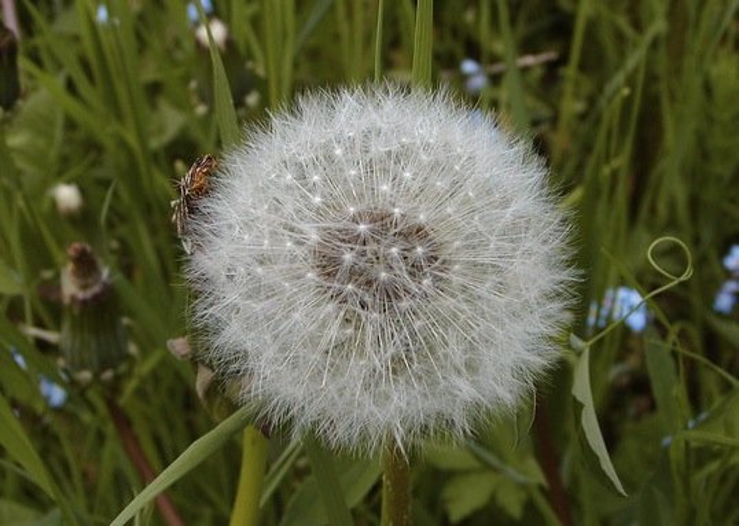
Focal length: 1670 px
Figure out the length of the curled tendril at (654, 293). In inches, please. 0.8
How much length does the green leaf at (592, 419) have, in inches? 0.8
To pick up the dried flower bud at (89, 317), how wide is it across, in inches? 0.4
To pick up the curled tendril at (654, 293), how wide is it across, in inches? 0.3
